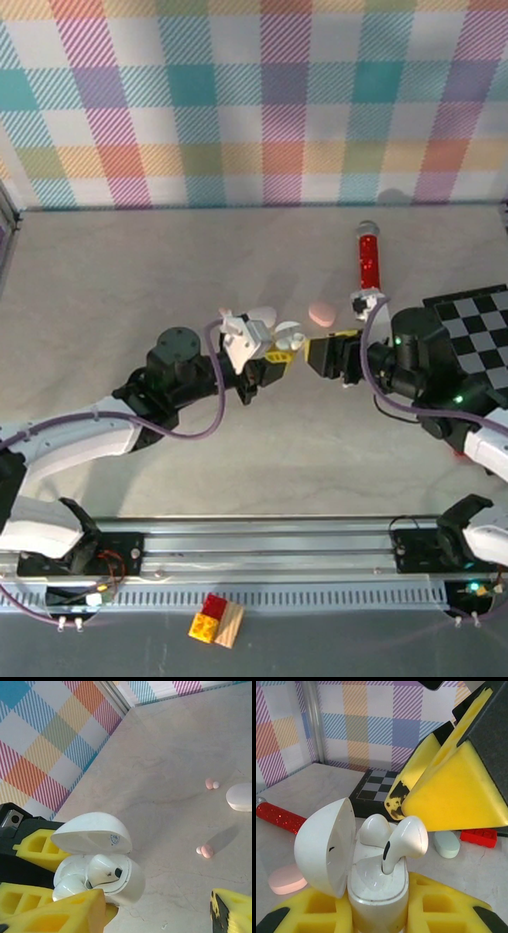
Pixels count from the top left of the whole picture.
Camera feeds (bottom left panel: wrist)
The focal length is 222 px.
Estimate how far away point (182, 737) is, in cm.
53.3
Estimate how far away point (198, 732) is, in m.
0.510
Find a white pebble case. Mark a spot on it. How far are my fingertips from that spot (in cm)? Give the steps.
Where the fingertips would meet: at (157, 899), depth ~ 9.3 cm
White pebble case: at (246, 795), depth ~ 32.6 cm
Ahead = object depth - fingertip depth = 32.6 - 9.3 = 23.3 cm
Right of the fingertips ~ 13.6 cm
Down from the fingertips ~ -6.6 cm
Total distance = sqrt(ahead**2 + right**2 + down**2) = sqrt(23.3**2 + 13.6**2 + (-6.6)**2) = 27.8 cm
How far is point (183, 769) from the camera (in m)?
0.470
